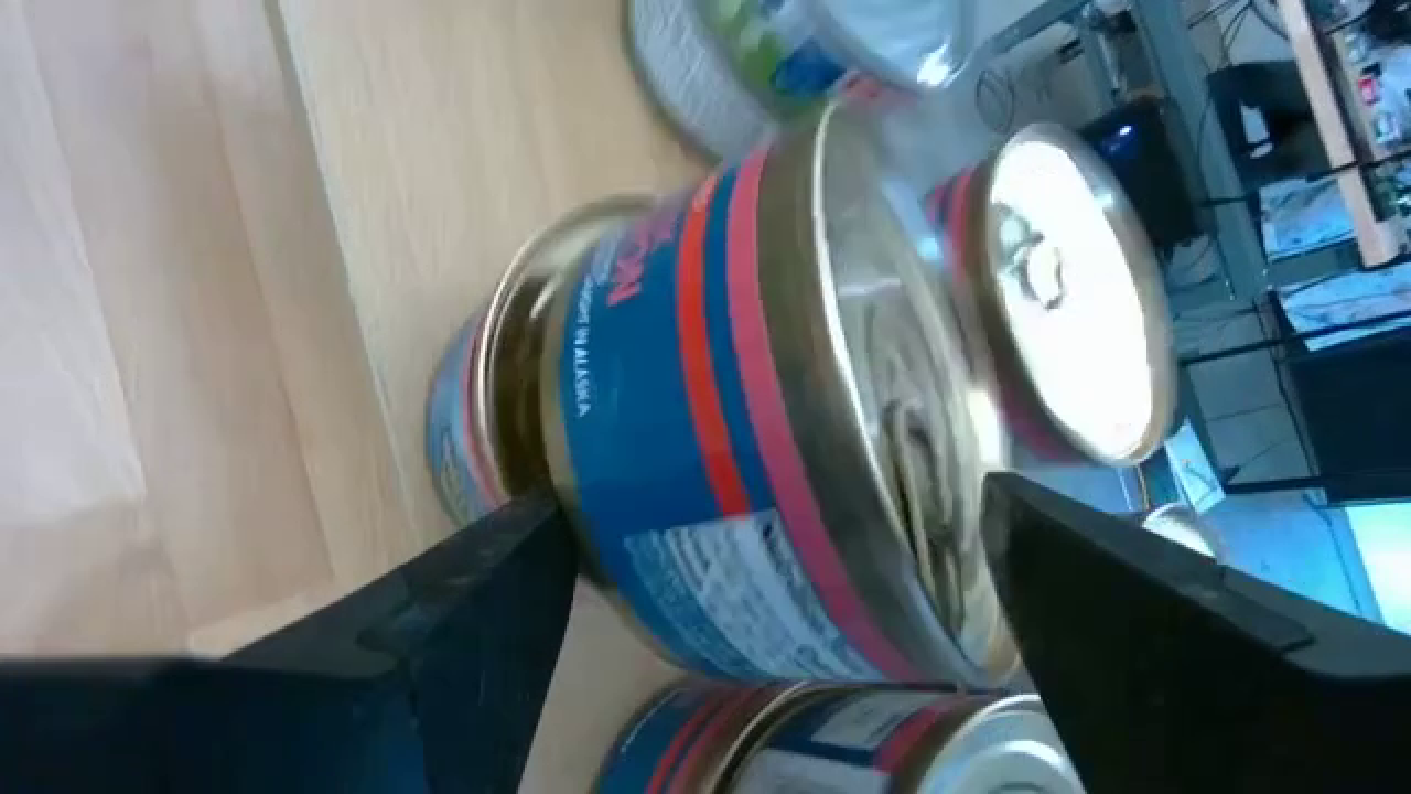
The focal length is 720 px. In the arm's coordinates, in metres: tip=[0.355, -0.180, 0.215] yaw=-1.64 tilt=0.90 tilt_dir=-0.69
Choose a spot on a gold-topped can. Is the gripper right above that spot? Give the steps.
Gold-topped can: at (750, 420)
Spot straight below the gripper: (388, 594)
Gap right in the picture ≈ -0.023 m (measured in the arm's xy plane; from this camera angle, the point appears right of the landing spot)
Gap up in the picture ≈ 0.006 m
Picture right, in the arm's axes = (cos(yaw), sin(yaw)) = (cos(-1.64), sin(-1.64)) = (-0.069, -0.998)
Picture up, in the arm's axes = (-sin(yaw), cos(yaw)) = (0.998, -0.069)
Move = gap right × picture right + gap up × picture up = -0.023 × (-0.069, -0.998) + 0.006 × (0.998, -0.069) = (0.008, 0.023) m
Target = tip + move = (0.355, -0.180) + (0.008, 0.023) = (0.363, -0.157) m
Distance to move = √(0.008² + 0.023²) = 0.024 m
Lined up (within 0.02 m)? 0.024 ≥ 0.02, so no
